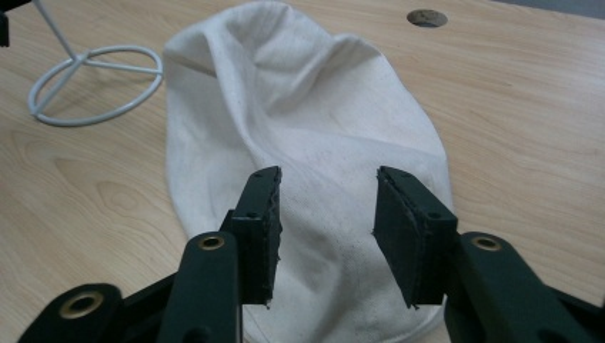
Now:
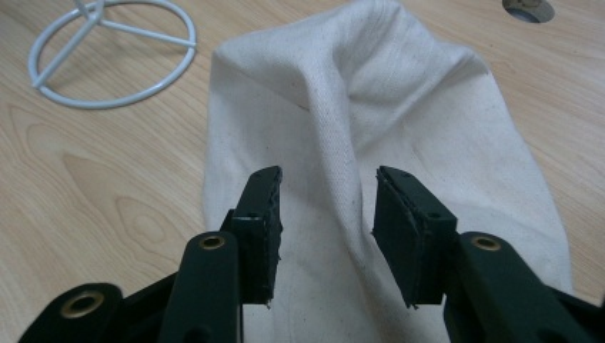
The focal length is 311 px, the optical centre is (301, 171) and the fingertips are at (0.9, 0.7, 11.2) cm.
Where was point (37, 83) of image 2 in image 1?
[35, 111]
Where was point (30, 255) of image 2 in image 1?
[26, 230]
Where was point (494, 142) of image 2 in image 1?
[388, 99]
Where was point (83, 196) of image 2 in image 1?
[70, 185]
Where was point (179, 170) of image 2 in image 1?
[148, 158]
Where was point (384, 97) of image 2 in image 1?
[285, 65]
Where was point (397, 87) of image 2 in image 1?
[294, 58]
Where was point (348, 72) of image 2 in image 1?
[250, 45]
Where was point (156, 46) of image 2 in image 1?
[131, 78]
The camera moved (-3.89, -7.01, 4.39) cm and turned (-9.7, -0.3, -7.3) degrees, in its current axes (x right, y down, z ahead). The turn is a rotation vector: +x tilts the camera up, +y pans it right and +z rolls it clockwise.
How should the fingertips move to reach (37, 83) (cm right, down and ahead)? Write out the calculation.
Match in image 1: (35, 111)
Lens distortion: small
Corrected for the turn = (35, 111) rotated by (9.7, 0.3, 7.3) degrees = (36, 19)
Shift in y = 19 − 83 = -64 px
Pixels from centre = 19 − 171 = -152 px
Depth = (focal length × move down − pixels from centre × move ahead) / shift = (311 × (-7.01) − (-152) × 4.39) / (-64) = (-2180.11 − (-667.28)) / (-64) = -1512.83 / (-64) = 23.6 cm
Right of the camera ≈ -20.2 cm
Down from the camera ≈ -6.7 cm
From the fingertips = (right, down, depth) − fingertips = (-20.2, -6.7, 23.6) − (0.9, 0.7, 11.2) = (-21.1, -7.4, 12.4) cm
Between the fingers? no
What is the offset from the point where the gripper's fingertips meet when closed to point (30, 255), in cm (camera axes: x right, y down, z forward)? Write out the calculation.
Match in image 1: (26, 230)
Lens distortion: small
Corrected for the turn = (26, 230) rotated by (9.7, 0.3, 7.3) degrees = (29, 142)
Shift in y = 142 − 255 = -113 px
Pixels from centre = 142 − 171 = -29 px
Depth = (focal length × move down − pixels from centre × move ahead) / shift = (311 × (-7.01) − (-29) × 4.39) / (-113) = (-2180.11 − (-127.31)) / (-113) = -2052.8 / (-113) = 18.2 cm
Right of the camera = (x − centre x) × depth / focal length = (30 − 301) × 18.2 / 311 = -15.9 cm
Down from the camera = (y − centre y) × depth / focal length = (255 − 171) × 18.2 / 311 = 4.9 cm
From the fingertips = (right, down, depth) − fingertips = (-15.9, 4.9, 18.2) − (0.9, 0.7, 11.2) = (-16.8, 4.2, 7.0) cm
Between the fingers? no
